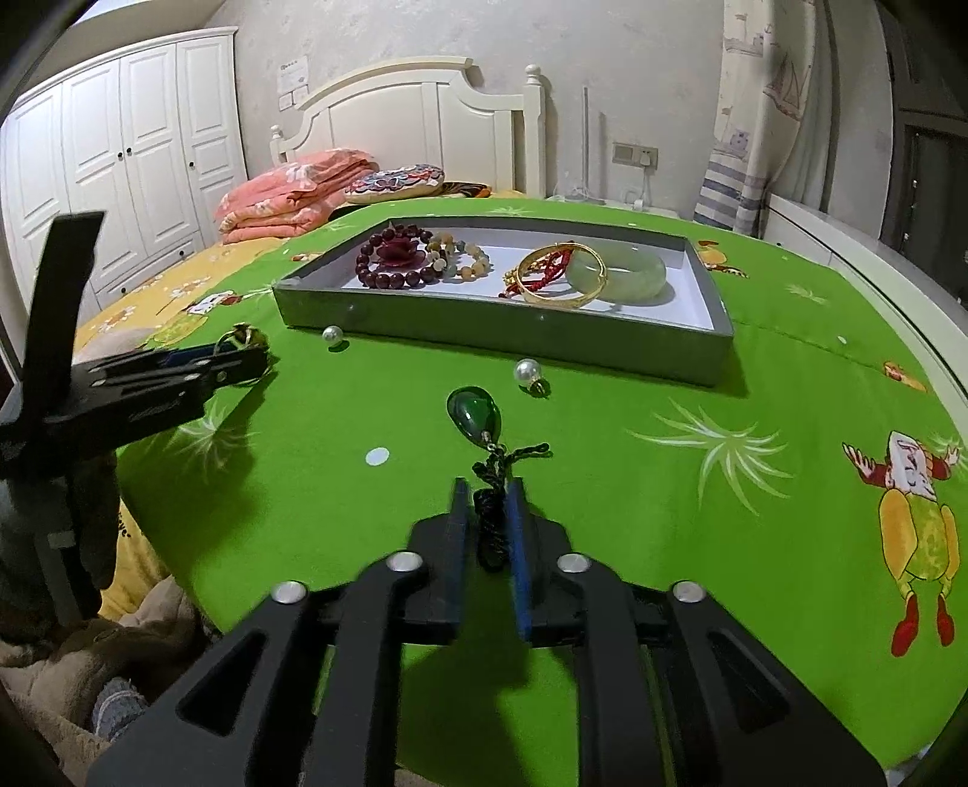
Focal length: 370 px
Q: What is the distance between the camera and the white pearl at (x=529, y=370)?
A: 16.9 centimetres
Q: Looking at the green teardrop pendant at (x=472, y=408), how wide is it?
A: 1.9 centimetres
Q: How long would a straight line from the green cloth at (x=734, y=487) to the white pearl at (x=529, y=370) be?
A: 10.4 centimetres
Q: How far is the shallow grey box at (x=317, y=296) to the green teardrop pendant at (x=472, y=408)?
A: 13.5 centimetres
